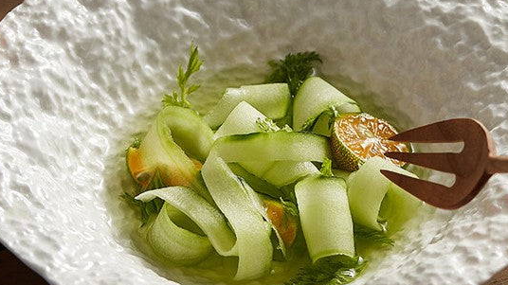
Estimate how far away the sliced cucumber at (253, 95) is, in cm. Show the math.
Edge pixels: (205, 115), (291, 103)
Actual span ≈ 4.1 cm
Apparent span = sqrt((291 - 205)^2 + (115 - 103)^2) = 87 px
Focal length ≈ 1740 px
Distance = focal length * actual span / apparent span = 1740 * 4.1 / 87 = 82.0 cm
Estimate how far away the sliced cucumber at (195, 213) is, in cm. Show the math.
Edge pixels: (143, 192), (235, 254)
Actual span ≈ 4.9 cm
Apparent span = sqrt((235 - 143)^2 + (254 - 192)^2) = 111 px
Distance = focal length * actual span / apparent span = 1740 * 4.9 / 111 = 76.8 cm
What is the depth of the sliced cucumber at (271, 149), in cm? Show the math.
Edge pixels: (214, 149), (327, 144)
Actual span ≈ 5.0 cm
Apparent span = sqrt((327 - 214)^2 + (149 - 144)^2) = 113 px
Distance = focal length * actual span / apparent span = 1740 * 5.0 / 113 = 77.0 cm
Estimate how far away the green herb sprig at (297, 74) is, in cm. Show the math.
Edge pixels: (267, 82), (319, 55)
Actual span ≈ 2.8 cm
Apparent span = sqrt((319 - 267)^2 + (82 - 55)^2) = 59 px
Distance = focal length * actual span / apparent span = 1740 * 2.8 / 59 = 82.6 cm
